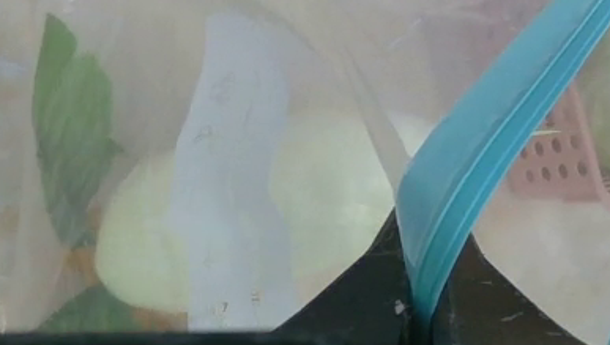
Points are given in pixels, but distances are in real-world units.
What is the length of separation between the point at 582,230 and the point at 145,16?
0.293 meters

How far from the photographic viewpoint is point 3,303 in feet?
1.036

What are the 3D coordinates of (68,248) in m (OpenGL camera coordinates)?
(-0.100, -0.032, -0.319)

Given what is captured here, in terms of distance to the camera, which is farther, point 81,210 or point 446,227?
point 81,210

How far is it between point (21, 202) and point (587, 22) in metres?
0.273

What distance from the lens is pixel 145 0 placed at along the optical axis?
0.332 m

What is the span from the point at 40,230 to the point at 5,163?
0.033 metres

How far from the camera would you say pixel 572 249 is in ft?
1.384

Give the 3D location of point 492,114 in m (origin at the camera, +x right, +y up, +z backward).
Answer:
(0.030, 0.009, -0.107)

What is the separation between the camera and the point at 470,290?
0.301 ft

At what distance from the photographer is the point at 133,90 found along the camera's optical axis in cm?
32.8

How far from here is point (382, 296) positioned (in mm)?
91

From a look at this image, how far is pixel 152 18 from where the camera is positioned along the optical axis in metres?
0.331

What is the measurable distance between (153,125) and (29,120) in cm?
5.3

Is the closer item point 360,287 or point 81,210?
point 360,287

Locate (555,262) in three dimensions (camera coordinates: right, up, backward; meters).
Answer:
(0.159, -0.057, -0.416)

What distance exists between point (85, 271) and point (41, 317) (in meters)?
0.025

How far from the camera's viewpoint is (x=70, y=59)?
0.328 m

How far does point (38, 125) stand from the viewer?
325 mm

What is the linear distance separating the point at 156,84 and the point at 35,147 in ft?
0.190
